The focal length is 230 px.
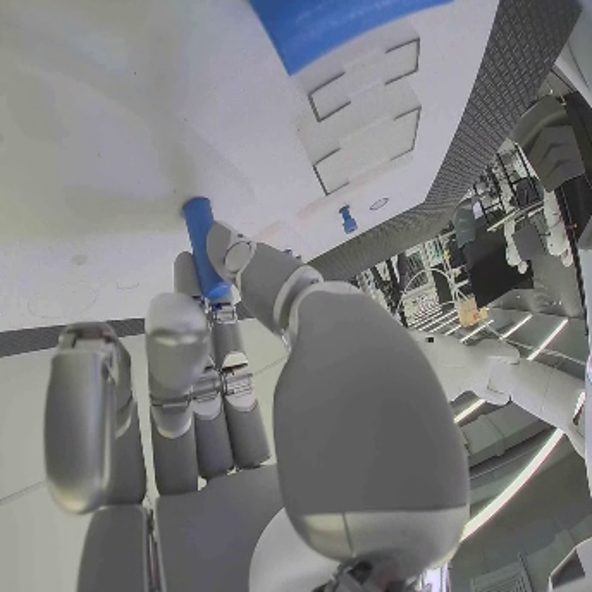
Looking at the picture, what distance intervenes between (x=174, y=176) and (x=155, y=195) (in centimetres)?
1.5

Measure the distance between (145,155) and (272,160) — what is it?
2.90 inches

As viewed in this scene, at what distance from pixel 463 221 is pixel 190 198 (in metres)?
2.354

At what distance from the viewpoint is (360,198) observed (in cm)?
22.1

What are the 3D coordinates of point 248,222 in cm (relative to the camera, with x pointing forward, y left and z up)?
(18.9, 3.9, 5.0)

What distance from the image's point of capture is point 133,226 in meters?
0.122

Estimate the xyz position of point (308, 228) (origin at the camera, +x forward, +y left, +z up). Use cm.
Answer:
(24.5, -1.4, 5.8)

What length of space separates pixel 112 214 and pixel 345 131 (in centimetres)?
13.3

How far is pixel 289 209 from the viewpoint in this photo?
0.196 meters

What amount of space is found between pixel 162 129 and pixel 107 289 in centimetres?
14.7

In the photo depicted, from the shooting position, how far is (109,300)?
180mm

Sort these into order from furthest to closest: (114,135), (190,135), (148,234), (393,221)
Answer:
(393,221) > (148,234) > (190,135) > (114,135)

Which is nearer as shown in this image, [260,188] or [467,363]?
[260,188]

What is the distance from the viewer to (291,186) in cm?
16.7

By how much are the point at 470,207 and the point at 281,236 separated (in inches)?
88.59

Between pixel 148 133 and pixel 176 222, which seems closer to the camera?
pixel 148 133

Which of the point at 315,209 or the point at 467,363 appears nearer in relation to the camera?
the point at 315,209

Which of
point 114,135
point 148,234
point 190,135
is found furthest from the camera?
point 148,234

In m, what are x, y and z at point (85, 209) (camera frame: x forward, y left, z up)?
(0.088, 0.108, 0.041)

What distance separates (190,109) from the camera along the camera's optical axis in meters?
0.081

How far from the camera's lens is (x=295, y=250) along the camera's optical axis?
11.27 inches

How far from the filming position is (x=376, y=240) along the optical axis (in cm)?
43.1

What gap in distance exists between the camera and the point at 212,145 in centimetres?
10.5
